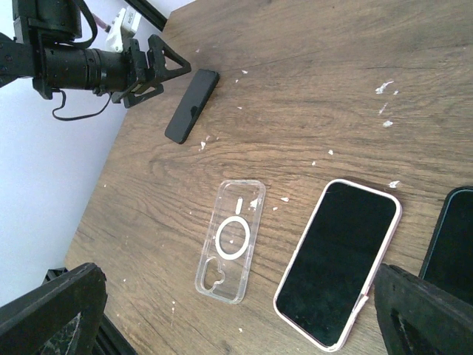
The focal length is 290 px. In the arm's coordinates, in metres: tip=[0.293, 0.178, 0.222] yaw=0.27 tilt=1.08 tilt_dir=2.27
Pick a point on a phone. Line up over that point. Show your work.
Phone: at (321, 296)
Going straight down, the gripper lands at: (393, 311)
Error right in the picture ≈ -0.056 m
Error up in the picture ≈ 0.015 m
Picture right, in the arm's axes = (cos(yaw), sin(yaw)) = (cos(0.27), sin(0.27)) = (0.964, 0.267)
Picture up, in the arm's axes = (-sin(yaw), cos(yaw)) = (-0.267, 0.964)
Move = error right · picture right + error up · picture up = -0.056 · (0.964, 0.267) + 0.015 · (-0.267, 0.964) = (-0.058, 0.000) m
Goal = tip + move = (0.293, 0.178) + (-0.058, 0.000) = (0.235, 0.178) m
Distance to move = √((-0.058)² + 0.000²) = 0.058 m
Lined up before the move (within 0.02 m)? 0.058 ≥ 0.02, so no
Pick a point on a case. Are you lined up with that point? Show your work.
Case: at (229, 244)
Going straight down, the gripper lands at: (393, 311)
Error right in the picture ≈ -0.176 m
Error up in the picture ≈ 0.086 m
Picture right, in the arm's axes = (cos(yaw), sin(yaw)) = (cos(0.27), sin(0.27)) = (0.964, 0.267)
Picture up, in the arm's axes = (-sin(yaw), cos(yaw)) = (-0.267, 0.964)
Move = error right · picture right + error up · picture up = -0.176 · (0.964, 0.267) + 0.086 · (-0.267, 0.964) = (-0.193, 0.036) m
Goal = tip + move = (0.293, 0.178) + (-0.193, 0.036) = (0.100, 0.214) m
Distance to move = √((-0.193)² + 0.036²) = 0.196 m
Lined up (within 0.02 m)? 0.196 ≥ 0.02, so no
